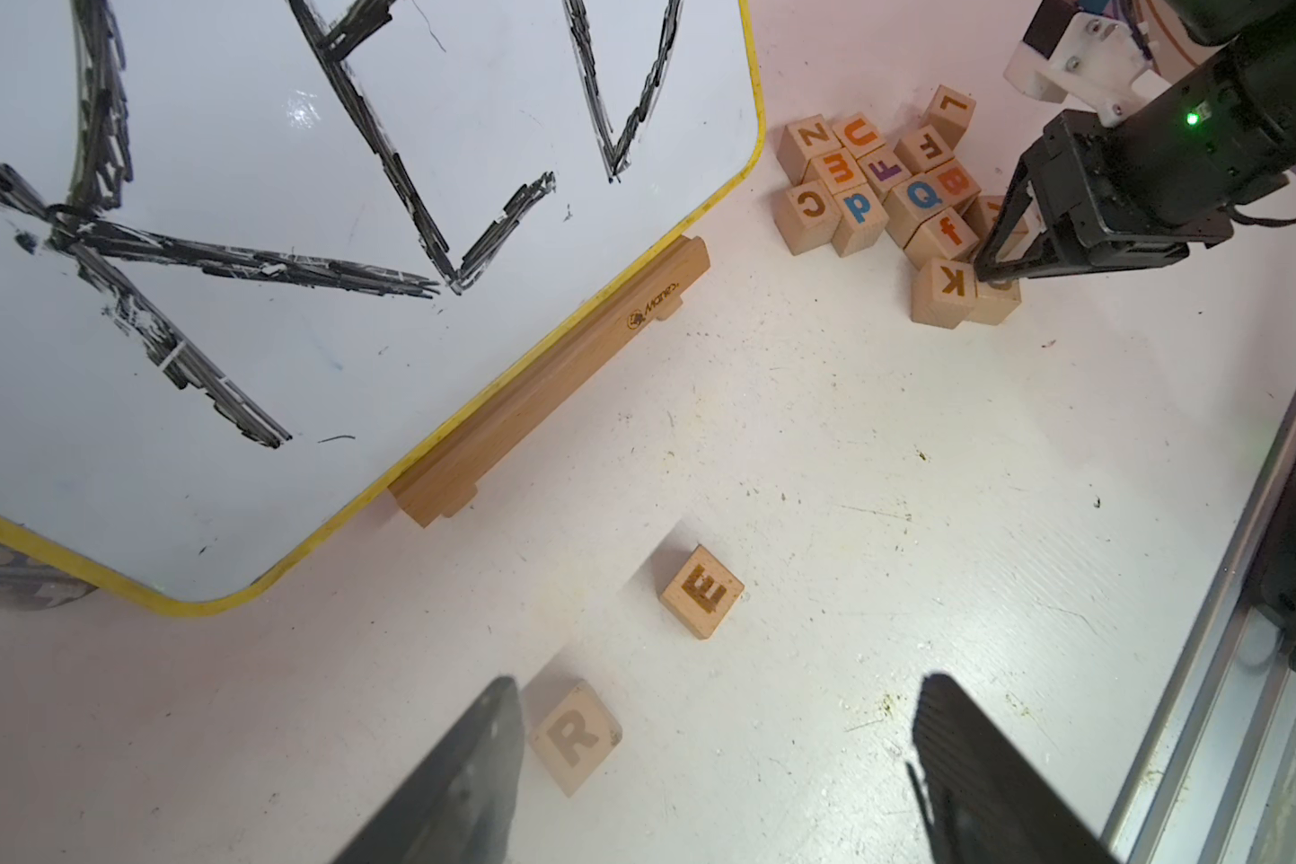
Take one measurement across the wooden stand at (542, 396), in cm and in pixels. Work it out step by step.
True size: about 18.8 cm
Edge pixels: (407, 512), (707, 256)
Size in the image = sqrt((707 - 407)^2 + (512 - 256)^2) = 394 px
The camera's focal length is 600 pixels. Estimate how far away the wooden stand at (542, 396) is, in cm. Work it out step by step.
Distance = focal length * true size / size in the image = 600 * 18.8 / 394 = 28.6 cm
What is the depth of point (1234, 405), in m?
0.409
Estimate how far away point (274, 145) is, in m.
0.190
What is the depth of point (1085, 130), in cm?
31.3
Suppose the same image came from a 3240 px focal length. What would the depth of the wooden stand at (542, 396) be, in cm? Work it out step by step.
Distance = focal length * true size / size in the image = 3240 * 18.8 / 394 = 154.6 cm
